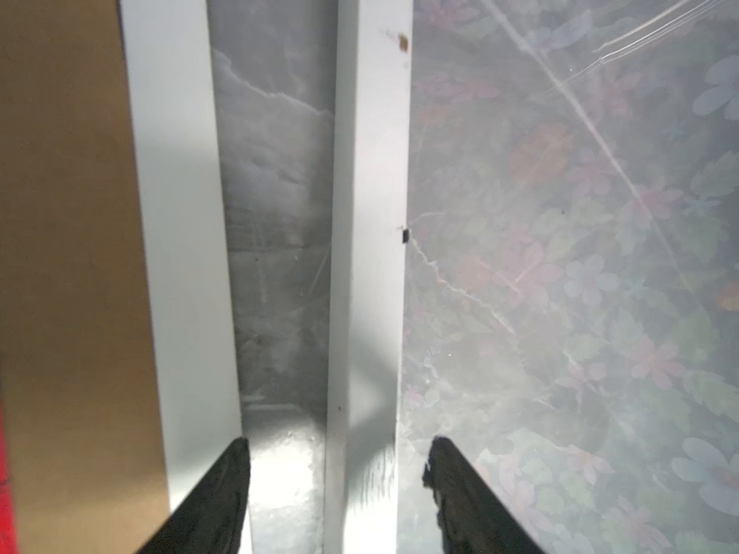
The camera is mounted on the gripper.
- What's the depth of the mat board at pixel x=177, y=240 in this frame, in metres? Leave out the unit.
= 0.100
- is the surface at x=526, y=111 more distant from the lens than the backing board at pixel x=57, y=240
(Y/N)
= Y
- How far off is the surface at x=707, y=200 from whoever took this picture, in metres? Leave out the unit.
= 0.212
- Depth to the surface at x=512, y=242, please. Answer in metres. Leave out the unit.
= 0.155
- The surface at x=478, y=521 nearer to the lens than the surface at x=484, y=126? (Y/N)
= Y
- What's the camera depth reading for the surface at x=661, y=52, in metres? Leave out the unit.
= 0.193
- Tell me the distance between the camera and the surface at x=669, y=293. Answer in metres. Leave out the unit.
= 0.200
- What's the as-the-crow-flies distance from the mat board at pixel x=177, y=240 to the backing board at pixel x=57, y=240, in metres? Leave out the unit.
= 0.033
